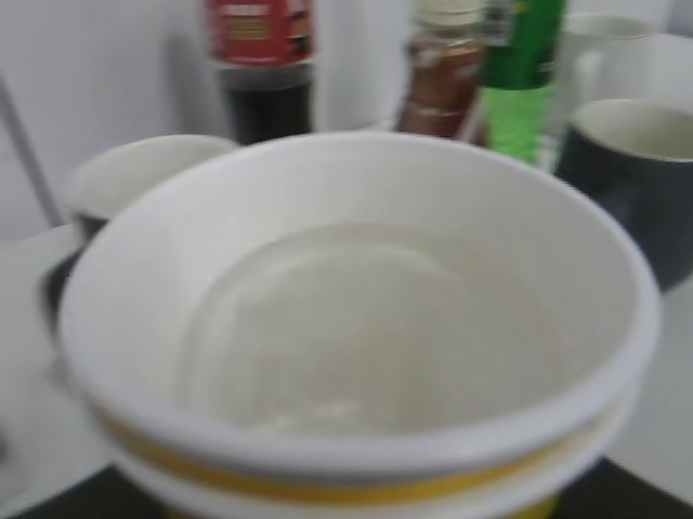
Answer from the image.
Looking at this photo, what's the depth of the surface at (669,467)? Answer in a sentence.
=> The z-distance from the camera to the surface at (669,467) is 0.210 m.
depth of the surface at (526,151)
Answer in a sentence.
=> The estimated depth of the surface at (526,151) from the camera is 0.331 m.
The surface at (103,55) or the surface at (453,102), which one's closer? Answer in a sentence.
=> Weighing the surface at (453,102) against the surface at (103,55) for camera distance, the nearer is the surface at (453,102).
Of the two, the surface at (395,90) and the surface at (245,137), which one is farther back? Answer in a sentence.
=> Depth comparison of the surface at (395,90) and the surface at (245,137): the farther is the surface at (395,90).
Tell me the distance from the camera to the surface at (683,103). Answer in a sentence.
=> The distance from the camera to the surface at (683,103) is 0.503 m.
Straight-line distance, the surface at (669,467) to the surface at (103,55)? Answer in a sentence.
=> Between the surface at (669,467) and the surface at (103,55), the distance is 0.375 m.
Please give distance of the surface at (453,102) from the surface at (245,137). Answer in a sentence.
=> The vector from the surface at (453,102) to the surface at (245,137) has a length of 0.131 m.
